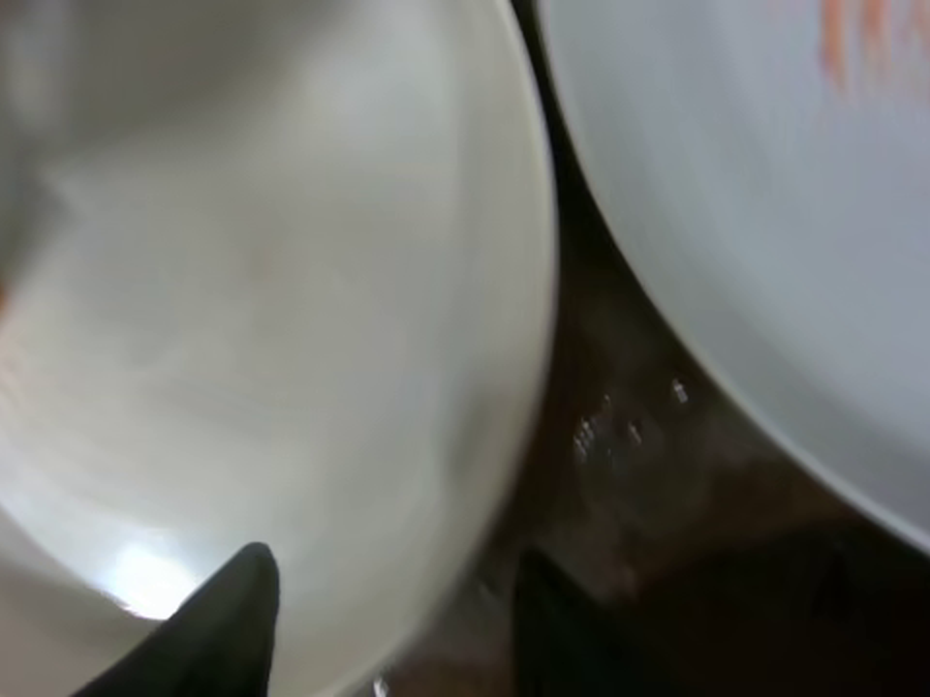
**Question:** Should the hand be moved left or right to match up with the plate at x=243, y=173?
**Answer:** Should be left.

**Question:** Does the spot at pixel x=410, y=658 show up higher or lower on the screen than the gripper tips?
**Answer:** The spot at pixel x=410, y=658 is lower in the photo.

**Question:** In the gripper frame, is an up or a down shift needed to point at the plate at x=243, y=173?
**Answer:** You'd move up.

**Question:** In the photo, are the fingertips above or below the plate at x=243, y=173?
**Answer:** In the photo, the fingertips are below the plate at x=243, y=173.

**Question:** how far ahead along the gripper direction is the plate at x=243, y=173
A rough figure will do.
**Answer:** The plate at x=243, y=173: 6 centimeters.

